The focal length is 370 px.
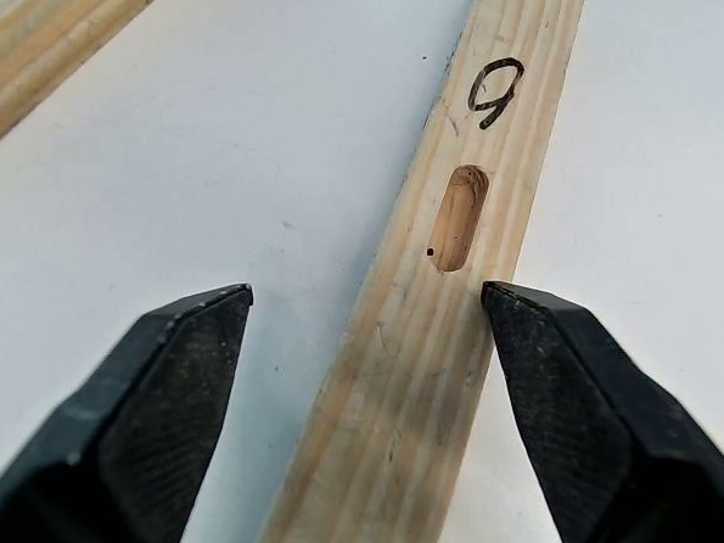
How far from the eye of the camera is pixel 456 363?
9.3cm

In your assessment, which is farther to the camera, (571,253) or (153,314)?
(571,253)

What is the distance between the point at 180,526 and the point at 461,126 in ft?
0.399

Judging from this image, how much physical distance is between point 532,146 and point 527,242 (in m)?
0.030

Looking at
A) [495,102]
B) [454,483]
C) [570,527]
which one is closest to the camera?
[570,527]

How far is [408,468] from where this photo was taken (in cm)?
8.5

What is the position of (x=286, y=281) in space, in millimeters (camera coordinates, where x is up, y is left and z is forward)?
(-3, 23, 114)

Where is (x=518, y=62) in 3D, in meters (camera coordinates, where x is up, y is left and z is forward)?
(0.070, -0.053, 0.126)

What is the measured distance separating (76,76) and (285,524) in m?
0.177

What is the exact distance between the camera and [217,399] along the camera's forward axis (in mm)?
79

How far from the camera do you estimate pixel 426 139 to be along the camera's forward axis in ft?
0.377

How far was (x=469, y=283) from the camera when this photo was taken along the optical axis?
0.332ft

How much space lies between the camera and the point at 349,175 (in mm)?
127

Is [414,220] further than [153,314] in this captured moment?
Yes

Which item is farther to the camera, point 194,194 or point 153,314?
point 194,194

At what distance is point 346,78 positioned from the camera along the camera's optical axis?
142 millimetres

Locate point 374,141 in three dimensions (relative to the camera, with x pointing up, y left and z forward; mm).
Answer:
(46, -4, 132)

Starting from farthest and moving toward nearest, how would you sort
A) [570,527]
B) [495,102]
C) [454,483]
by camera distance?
[495,102]
[454,483]
[570,527]

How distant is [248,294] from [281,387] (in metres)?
0.029

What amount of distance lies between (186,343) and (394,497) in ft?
0.186

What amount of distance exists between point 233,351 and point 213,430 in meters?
0.018

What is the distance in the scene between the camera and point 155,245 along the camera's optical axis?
12.1 centimetres

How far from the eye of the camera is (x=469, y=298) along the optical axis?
0.328 feet
